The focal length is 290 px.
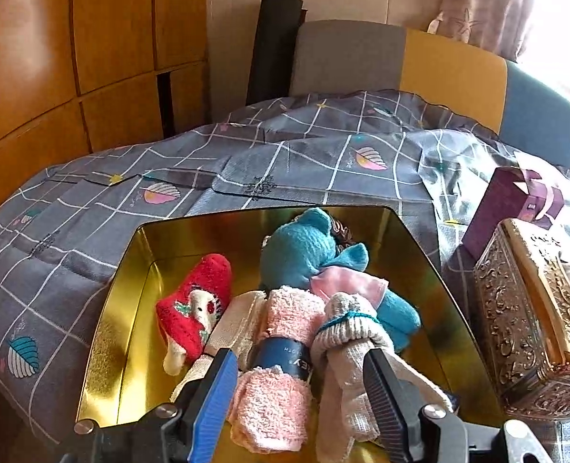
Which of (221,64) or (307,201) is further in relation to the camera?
(221,64)

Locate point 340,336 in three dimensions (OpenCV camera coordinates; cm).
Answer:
(3.4, 6.4, 16.7)

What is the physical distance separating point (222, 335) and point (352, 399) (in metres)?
0.111

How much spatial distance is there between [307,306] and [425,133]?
0.549m

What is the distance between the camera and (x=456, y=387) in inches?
7.00

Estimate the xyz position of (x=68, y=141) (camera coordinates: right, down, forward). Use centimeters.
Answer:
(-64.3, -29.7, 67.1)

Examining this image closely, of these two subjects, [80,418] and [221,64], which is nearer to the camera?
[80,418]

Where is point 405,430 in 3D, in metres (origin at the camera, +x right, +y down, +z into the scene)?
(0.032, 0.052, 0.059)

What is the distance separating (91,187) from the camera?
1.593 ft

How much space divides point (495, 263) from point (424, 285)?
0.076m

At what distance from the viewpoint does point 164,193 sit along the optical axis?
44.0cm

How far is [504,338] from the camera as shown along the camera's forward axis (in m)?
0.169

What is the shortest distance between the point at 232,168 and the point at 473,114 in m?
0.858

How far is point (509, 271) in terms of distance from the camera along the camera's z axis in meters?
0.192

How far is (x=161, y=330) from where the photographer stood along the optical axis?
20.6cm

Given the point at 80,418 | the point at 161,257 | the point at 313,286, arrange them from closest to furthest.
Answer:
the point at 80,418 → the point at 313,286 → the point at 161,257

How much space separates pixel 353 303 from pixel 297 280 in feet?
0.195

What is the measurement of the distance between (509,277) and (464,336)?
6.8cm

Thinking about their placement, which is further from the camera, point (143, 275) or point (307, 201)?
point (307, 201)

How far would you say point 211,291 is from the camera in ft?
0.772

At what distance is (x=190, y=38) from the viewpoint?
1066mm

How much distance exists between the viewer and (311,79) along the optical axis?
37.70 inches

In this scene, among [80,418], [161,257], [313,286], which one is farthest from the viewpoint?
[161,257]
